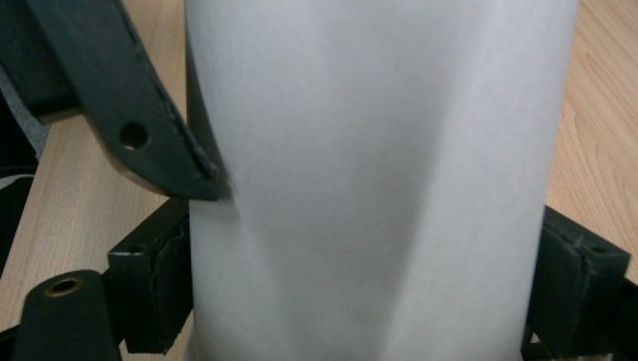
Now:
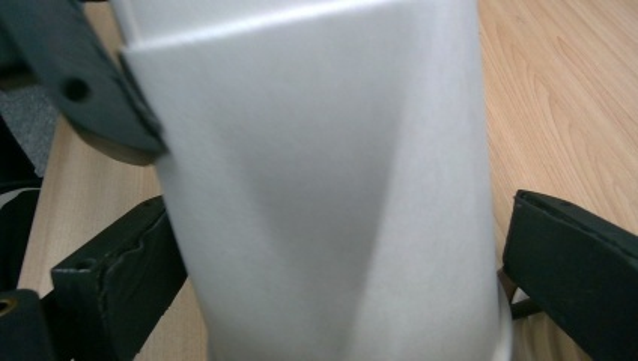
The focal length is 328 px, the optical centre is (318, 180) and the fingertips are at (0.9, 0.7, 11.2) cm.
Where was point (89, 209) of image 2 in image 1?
[82, 206]
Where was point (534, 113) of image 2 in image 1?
[560, 133]
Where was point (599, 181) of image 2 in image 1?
[626, 208]
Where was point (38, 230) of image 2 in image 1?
[26, 226]
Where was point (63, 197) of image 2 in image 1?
[56, 190]
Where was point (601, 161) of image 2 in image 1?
[628, 188]
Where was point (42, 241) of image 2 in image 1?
[29, 237]
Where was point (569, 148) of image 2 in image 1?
[595, 171]
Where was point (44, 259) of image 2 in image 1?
[29, 257]
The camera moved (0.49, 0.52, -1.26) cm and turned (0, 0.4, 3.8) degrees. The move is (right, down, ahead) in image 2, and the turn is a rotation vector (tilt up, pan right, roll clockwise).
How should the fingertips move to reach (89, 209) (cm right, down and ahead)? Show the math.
Same point in image 1: (82, 206)
Lens distortion: small
With the camera's turn undone = (82, 206) rotated by (0, -0.4, -3.8) degrees = (81, 222)
Parallax in y = 222 - 209 = 13 px
Pixels from centre = 222 - 180 = 42 px
Depth = (focal length * move down - pixels from centre * move ahead) / parallax = (328 * 0.52 - 42 * (-1.26)) / 13 = (170.56 - (-52.92)) / 13 = 223.48 / 13 = 17.2 cm
Right of the camera = (x - centre x) * depth / focal length = (89 - 318) * 17.2 / 328 = -12.0 cm
Down from the camera = (y - centre y) * depth / focal length = (209 - 180) * 17.2 / 328 = 1.5 cm
From the fingertips = (right, down, depth) - fingertips = (-12.0, 1.5, 17.2) - (0.9, 0.7, 11.2) = (-12.9, 0.8, 6.0) cm
Between the fingers? no
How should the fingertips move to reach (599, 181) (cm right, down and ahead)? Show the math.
Same point in image 1: (626, 208)
Lens distortion: small
With the camera's turn undone = (626, 208) rotated by (0, -0.4, -3.8) degrees = (623, 188)
Parallax in x = 623 - 599 = 24 px
Pixels from centre = 623 - 318 = 305 px
Depth = (focal length * move right - pixels from centre * move ahead) / parallax = (328 * 0.49 - 305 * (-1.26)) / 24 = (160.72 - (-384.3)) / 24 = 545.02 / 24 = 22.7 cm
Right of the camera ≈ 19.7 cm
Down from the camera ≈ 0.1 cm
From the fingertips = (right, down, depth) - fingertips = (19.7, 0.1, 22.7) - (0.9, 0.7, 11.2) = (18.8, -0.6, 11.5) cm
Between the fingers? no
